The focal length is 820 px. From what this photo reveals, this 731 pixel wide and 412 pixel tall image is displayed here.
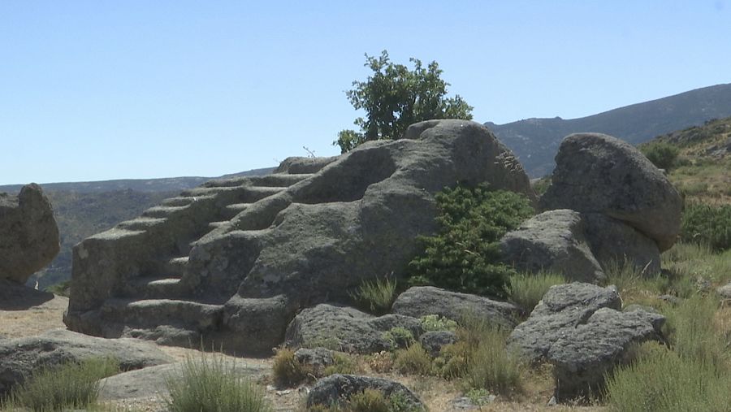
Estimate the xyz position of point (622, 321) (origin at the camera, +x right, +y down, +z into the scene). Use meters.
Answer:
(2.30, 1.03, 7.32)

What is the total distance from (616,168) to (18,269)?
12058 millimetres

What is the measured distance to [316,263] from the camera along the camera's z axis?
1066 cm

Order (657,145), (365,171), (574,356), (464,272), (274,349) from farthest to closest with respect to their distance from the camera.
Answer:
(657,145) > (365,171) > (464,272) > (274,349) > (574,356)

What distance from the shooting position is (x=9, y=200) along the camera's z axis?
55.8 ft

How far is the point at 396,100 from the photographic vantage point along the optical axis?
95.8 feet

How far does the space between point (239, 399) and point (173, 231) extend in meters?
7.45

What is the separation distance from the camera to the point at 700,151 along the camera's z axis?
163 feet

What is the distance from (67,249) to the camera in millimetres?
71562

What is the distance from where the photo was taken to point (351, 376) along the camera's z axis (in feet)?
21.1

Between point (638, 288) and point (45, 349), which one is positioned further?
point (638, 288)

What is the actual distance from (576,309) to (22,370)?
5406 millimetres

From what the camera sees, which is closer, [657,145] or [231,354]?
[231,354]

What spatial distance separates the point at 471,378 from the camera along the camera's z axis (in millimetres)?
7250

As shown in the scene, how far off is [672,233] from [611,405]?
7.39 m

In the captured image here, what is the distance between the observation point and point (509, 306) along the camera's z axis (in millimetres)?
9430

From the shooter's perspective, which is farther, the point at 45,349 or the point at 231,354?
the point at 231,354

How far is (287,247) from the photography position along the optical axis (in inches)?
431

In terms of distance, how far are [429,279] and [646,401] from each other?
498 centimetres

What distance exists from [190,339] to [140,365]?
6.01ft

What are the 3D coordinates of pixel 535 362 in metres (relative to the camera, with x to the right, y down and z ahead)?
(1.57, 1.44, 7.53)

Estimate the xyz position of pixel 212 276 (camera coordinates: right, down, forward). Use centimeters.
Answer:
(-210, 97, 1122)

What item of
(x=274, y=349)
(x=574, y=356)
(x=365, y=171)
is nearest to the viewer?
(x=574, y=356)
